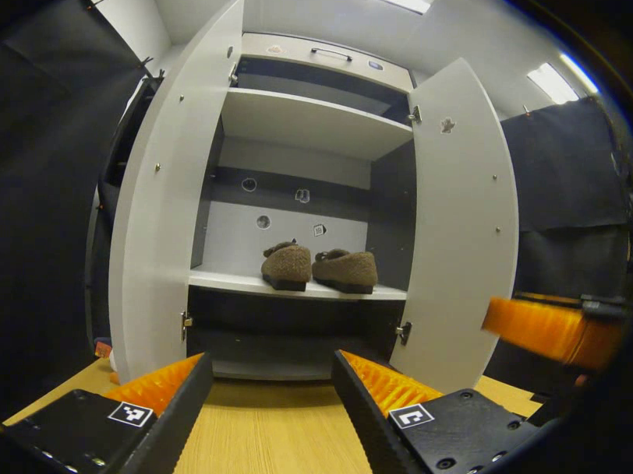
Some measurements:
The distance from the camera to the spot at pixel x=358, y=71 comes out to 21.9 in.
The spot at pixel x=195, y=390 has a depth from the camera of 3.9 in.
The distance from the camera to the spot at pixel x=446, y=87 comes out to 17.3 in.
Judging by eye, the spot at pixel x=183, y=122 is 9.6 in from the camera.
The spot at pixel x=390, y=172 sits 28.5 in from the camera.
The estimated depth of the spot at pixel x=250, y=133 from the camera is 27.4 in.
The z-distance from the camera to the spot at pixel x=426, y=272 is 20.2 in.
